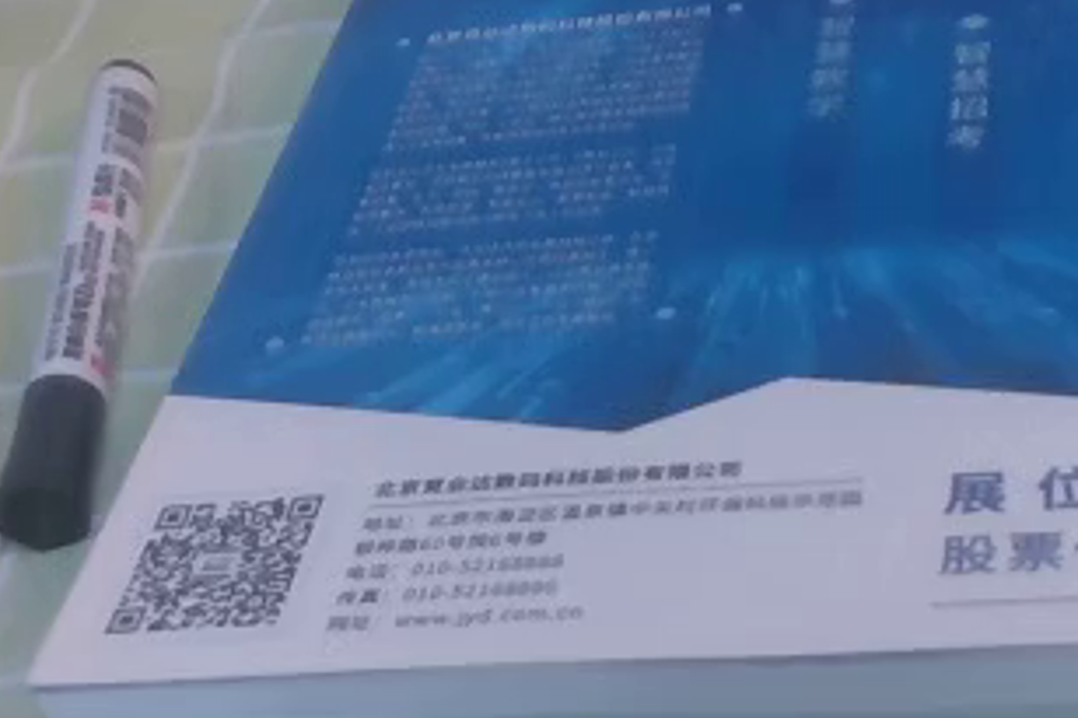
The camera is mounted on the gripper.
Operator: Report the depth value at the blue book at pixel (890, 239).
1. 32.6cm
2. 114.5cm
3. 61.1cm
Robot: 1.
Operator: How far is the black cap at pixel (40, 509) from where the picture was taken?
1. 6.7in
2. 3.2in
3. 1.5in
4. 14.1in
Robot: 4.
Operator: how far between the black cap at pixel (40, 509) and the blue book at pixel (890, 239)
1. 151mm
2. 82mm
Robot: 1.
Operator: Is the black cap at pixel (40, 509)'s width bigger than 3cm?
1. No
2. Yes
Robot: 1.
